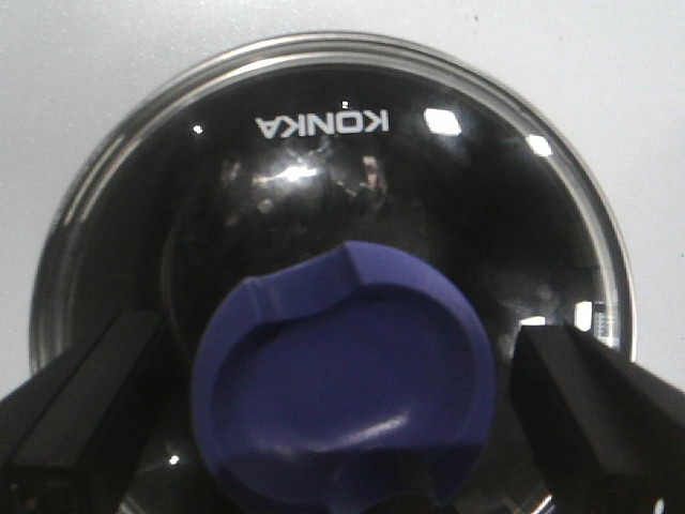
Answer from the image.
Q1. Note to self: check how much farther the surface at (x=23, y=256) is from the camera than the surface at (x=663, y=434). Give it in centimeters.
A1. ~14.7 centimeters.

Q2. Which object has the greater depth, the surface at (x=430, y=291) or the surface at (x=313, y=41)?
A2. The surface at (x=313, y=41).

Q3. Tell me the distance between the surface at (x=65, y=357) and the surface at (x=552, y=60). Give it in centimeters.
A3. ~21.8 centimeters.

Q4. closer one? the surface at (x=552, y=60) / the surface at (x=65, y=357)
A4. The surface at (x=65, y=357).

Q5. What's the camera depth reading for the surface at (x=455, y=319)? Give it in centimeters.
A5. ~10.1 centimeters.

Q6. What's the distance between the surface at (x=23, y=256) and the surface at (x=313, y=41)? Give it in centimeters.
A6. ~16.9 centimeters.

